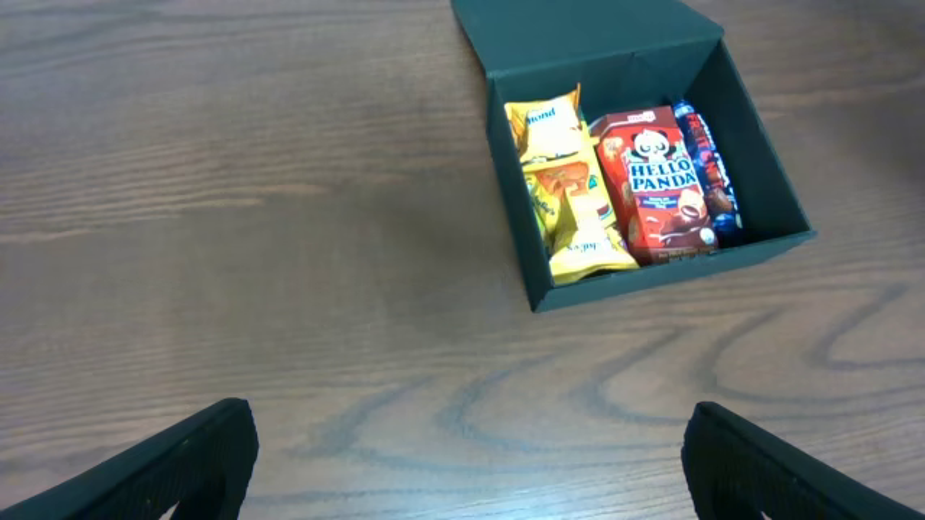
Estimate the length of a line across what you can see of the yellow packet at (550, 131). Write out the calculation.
Actual size ≈ 4.7 cm
Edges: (543, 102), (557, 158)
Apparent size = √((557 - 543)² + (158 - 102)²) = 58 px
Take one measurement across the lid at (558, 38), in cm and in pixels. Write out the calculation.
Actual size ≈ 20.9 cm
Edges: (469, 38), (720, 38)
Apparent size = 720 - 469 = 251 px
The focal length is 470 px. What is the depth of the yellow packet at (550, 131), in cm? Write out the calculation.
Depth = focal length · actual size / apparent size = 470 · 4.7 / 58 = 38.1 cm
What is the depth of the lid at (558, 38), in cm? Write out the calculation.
Depth = focal length · actual size / apparent size = 470 · 20.9 / 251 = 39.1 cm
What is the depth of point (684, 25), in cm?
39.2
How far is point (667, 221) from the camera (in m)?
0.36
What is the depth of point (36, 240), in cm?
42.1
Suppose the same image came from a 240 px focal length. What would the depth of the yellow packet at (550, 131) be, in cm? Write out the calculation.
Depth = focal length · actual size / apparent size = 240 · 4.7 / 58 = 19.4 cm
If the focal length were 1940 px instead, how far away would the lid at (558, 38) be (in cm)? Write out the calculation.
Depth = focal length · actual size / apparent size = 1940 · 20.9 / 251 = 161.5 cm
